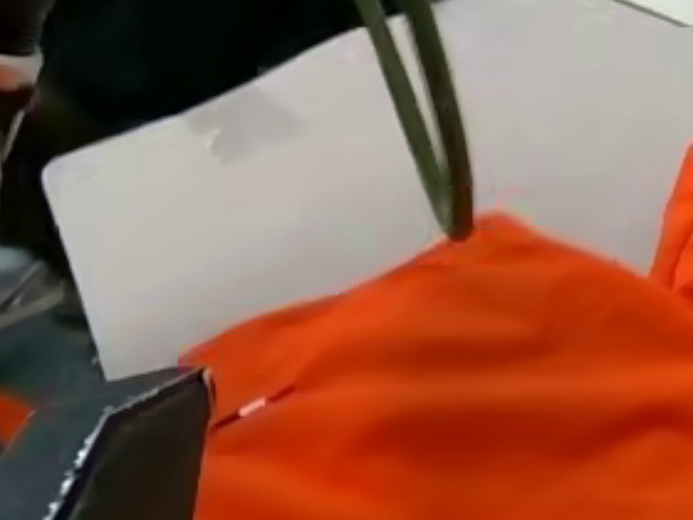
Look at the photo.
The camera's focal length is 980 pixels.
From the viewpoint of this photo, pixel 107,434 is 8 cm away.
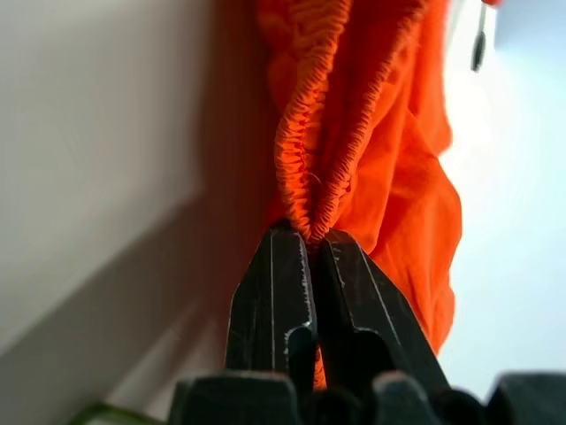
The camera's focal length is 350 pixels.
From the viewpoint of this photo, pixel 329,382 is 7 cm away.
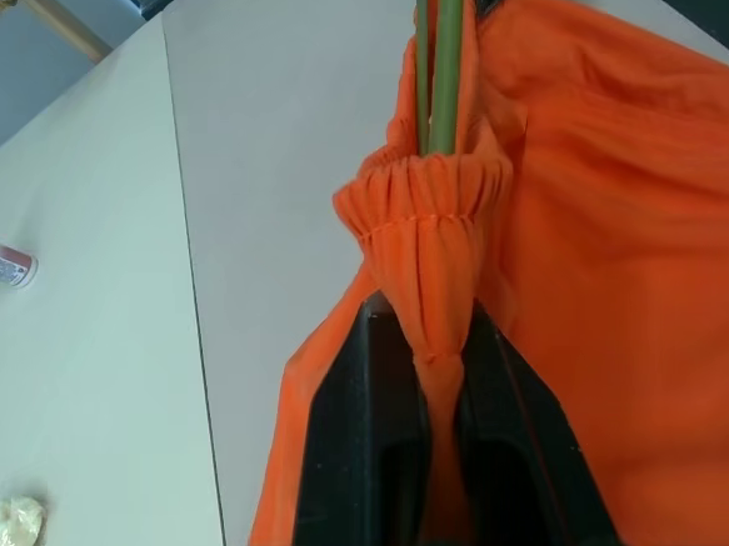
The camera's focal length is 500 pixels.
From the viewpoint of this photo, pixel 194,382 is 35 cm away.
